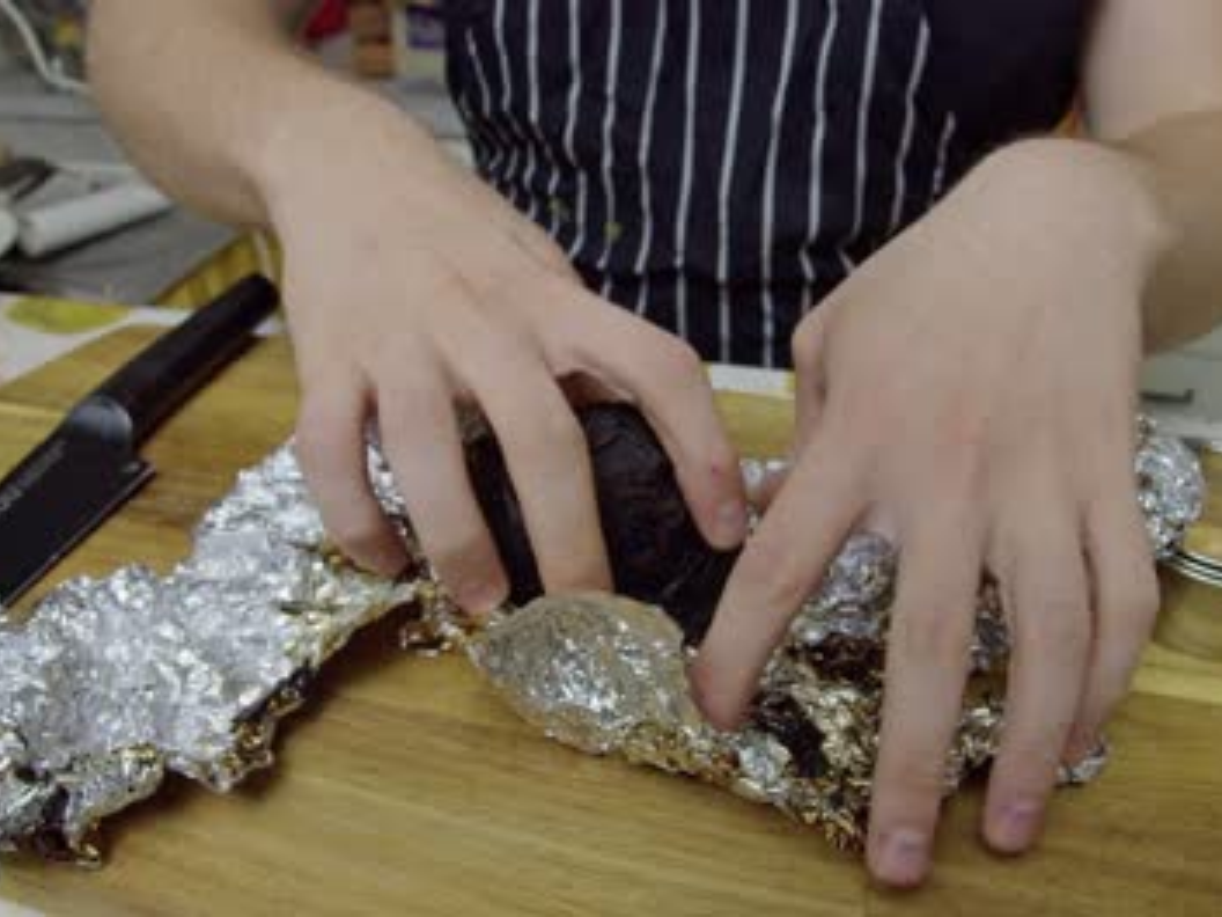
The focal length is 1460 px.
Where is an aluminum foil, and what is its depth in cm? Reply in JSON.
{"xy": [303, 606], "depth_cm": 39.5}
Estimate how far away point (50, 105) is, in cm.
101.8
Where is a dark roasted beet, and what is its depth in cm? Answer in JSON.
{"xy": [626, 519], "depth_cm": 38.7}
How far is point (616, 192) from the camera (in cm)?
56.8
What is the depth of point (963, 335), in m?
0.328
